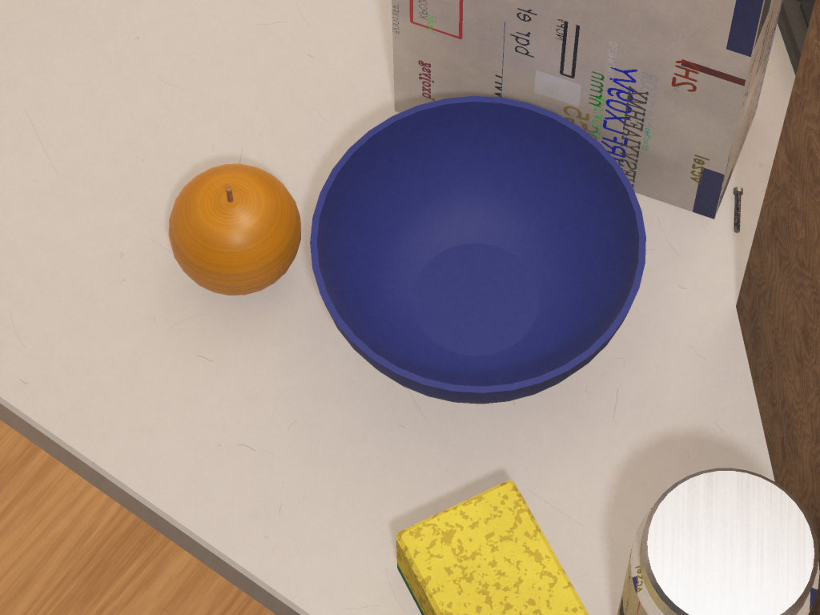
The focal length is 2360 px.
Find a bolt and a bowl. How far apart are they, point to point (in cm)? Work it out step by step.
Bolt: at (737, 208), depth ≈ 109.4 cm
Bowl: at (477, 248), depth ≈ 108.5 cm
Gap in the image plane ≈ 12.3 cm
Depth gap = 109.4 − 108.5 = 0.9 cm
Straight-line distance = √(gap in the image plane² + depth gap²) = √(12.3² + 0.9²) = 12.3 cm
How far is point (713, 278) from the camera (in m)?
1.082
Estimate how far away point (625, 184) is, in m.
1.034
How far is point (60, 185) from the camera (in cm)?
110.7
